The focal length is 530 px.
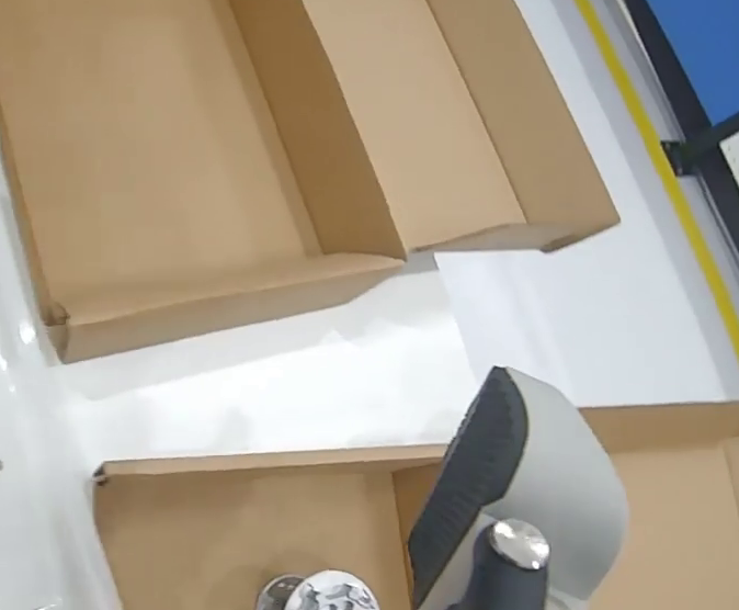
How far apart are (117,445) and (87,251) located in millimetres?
124

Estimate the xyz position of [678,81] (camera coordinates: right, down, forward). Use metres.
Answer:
(0.924, -0.671, 1.864)

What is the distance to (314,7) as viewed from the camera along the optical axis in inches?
15.29

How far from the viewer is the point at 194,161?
36.9cm

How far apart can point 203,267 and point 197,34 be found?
0.658 feet

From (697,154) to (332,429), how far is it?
1.854 m

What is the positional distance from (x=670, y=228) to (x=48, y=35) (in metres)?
1.772

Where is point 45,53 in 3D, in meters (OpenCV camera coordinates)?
(-0.225, -0.180, 0.337)

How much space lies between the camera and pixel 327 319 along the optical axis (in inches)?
15.27

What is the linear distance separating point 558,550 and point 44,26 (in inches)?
17.18

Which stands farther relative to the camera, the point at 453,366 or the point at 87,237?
the point at 453,366

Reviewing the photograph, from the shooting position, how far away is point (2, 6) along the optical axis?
1.087 ft

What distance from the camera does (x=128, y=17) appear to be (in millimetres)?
382

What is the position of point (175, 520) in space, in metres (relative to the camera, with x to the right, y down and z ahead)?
(-0.110, 0.127, 0.283)

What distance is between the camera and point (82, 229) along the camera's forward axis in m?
0.308

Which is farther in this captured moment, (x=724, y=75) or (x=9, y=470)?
(x=724, y=75)

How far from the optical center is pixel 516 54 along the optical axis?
0.511 metres

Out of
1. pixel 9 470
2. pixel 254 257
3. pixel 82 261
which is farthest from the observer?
pixel 254 257

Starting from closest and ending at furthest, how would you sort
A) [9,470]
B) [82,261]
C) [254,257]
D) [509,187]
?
[9,470]
[82,261]
[254,257]
[509,187]

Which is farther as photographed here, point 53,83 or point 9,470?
point 53,83

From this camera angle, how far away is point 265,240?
0.378 m

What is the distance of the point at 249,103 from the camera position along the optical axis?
16.16 inches

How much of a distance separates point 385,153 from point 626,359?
1.264 meters
